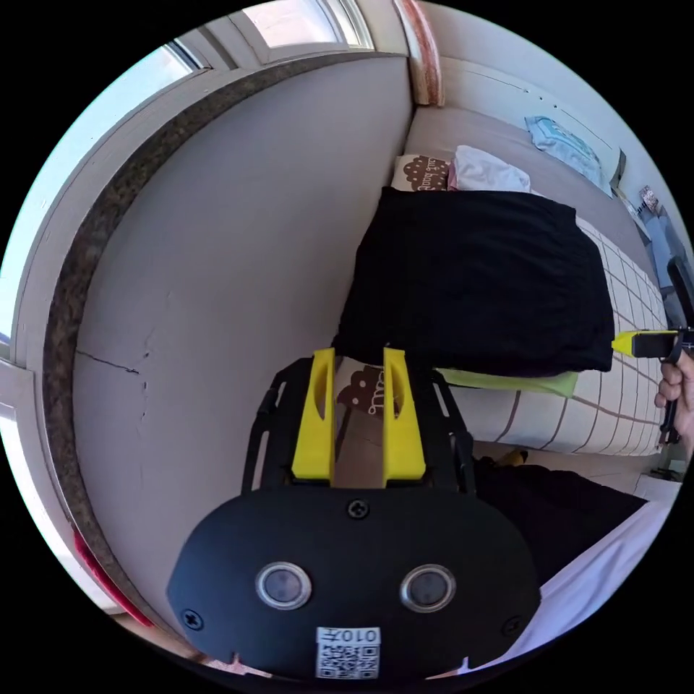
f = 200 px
(1) Using depth, how far is the spot at pixel (318, 512) from the spot at pixel (391, 528)?
Solution: Approx. 20 millimeters.
(2) Quick one: depth of the spot at pixel (527, 414)?
Solution: Approx. 377 millimeters.
(3) Tell me the distance from the camera to the spot at pixel (513, 434).
Solution: Approx. 382 millimeters.
(4) The spot at pixel (513, 434) from the spot at pixel (257, 520), distance?
Solution: Approx. 571 millimeters.
(5) Estimate the camera's range to the spot at pixel (501, 436).
Solution: Approx. 390 millimeters.
(6) Tell me the distance from the viewpoint to the spot at pixel (404, 506).
Solution: Approx. 46 millimeters.
(7) Guess how far the spot at pixel (257, 520) is from the lens.
Solution: Approx. 42 millimeters.
